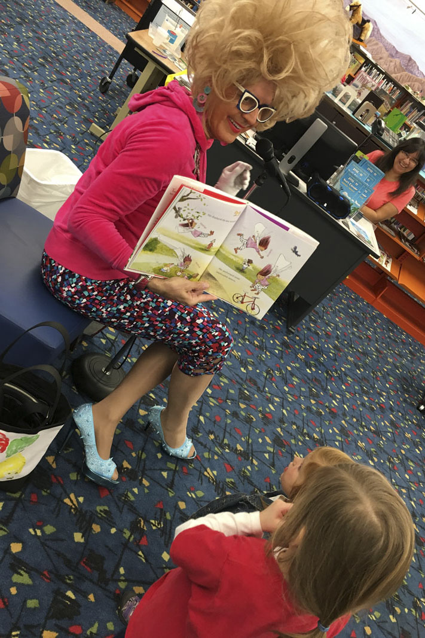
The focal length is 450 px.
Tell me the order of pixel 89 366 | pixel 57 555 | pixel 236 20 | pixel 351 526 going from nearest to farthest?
pixel 351 526
pixel 236 20
pixel 57 555
pixel 89 366

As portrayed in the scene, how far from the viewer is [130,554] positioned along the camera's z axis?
1.48 metres

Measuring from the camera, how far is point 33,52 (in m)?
3.93

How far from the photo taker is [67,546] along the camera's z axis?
1374 millimetres

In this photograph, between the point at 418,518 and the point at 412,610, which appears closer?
the point at 412,610

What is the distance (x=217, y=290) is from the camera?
56.6 inches

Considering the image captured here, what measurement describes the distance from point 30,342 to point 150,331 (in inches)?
14.0

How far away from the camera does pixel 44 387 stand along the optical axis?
1329 mm

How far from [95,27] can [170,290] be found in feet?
19.4

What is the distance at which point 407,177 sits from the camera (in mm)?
3877

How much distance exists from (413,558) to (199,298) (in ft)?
6.54

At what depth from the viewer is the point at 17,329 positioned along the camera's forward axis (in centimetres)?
128

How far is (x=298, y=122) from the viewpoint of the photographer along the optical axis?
3.00 meters

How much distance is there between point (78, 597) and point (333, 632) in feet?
2.35

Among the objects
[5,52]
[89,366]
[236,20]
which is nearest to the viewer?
[236,20]

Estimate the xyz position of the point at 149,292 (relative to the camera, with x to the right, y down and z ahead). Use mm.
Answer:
(-189, -81, 1364)

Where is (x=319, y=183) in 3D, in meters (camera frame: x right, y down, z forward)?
(0.70, -0.89, 2.97)

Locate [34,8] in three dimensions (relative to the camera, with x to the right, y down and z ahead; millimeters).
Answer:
(-1892, -3307, 4816)

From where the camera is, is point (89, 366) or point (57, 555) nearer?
point (57, 555)

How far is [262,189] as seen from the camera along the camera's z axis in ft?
10.1

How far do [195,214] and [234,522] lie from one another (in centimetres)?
77

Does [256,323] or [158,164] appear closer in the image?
[158,164]

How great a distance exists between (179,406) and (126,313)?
1.60 feet
